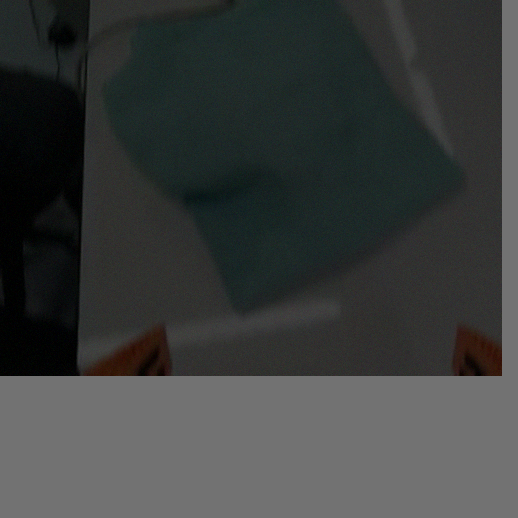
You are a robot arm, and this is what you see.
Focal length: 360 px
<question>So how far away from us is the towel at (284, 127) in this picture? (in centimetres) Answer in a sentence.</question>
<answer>From the lens, the towel at (284, 127) is about 24.7 centimeters away.</answer>
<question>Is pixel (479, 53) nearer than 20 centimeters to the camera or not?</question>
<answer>Nope</answer>
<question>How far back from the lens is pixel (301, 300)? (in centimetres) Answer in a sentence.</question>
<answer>Seen from the camera, pixel (301, 300) lies at a depth of 21.5 centimeters.</answer>
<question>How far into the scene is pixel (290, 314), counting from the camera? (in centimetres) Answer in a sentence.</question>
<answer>The range from the camera to pixel (290, 314) is 21.2 centimeters.</answer>
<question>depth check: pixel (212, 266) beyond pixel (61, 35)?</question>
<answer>Nope</answer>
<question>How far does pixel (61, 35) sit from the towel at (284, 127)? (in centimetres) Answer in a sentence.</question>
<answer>distance from the towel at (284, 127) to pixel (61, 35) is roughly 163.3 centimeters</answer>
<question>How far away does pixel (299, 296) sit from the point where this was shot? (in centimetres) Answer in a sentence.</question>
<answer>The distance between the camera and pixel (299, 296) comes out to 21.6 centimeters.</answer>
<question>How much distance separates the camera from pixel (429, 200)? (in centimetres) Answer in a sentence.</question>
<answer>Relative to the camera, pixel (429, 200) sits at a depth of 22.7 centimeters.</answer>
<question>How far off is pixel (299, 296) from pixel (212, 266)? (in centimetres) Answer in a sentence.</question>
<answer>As the crow flies, pixel (212, 266) to pixel (299, 296) is 6.0 centimeters.</answer>
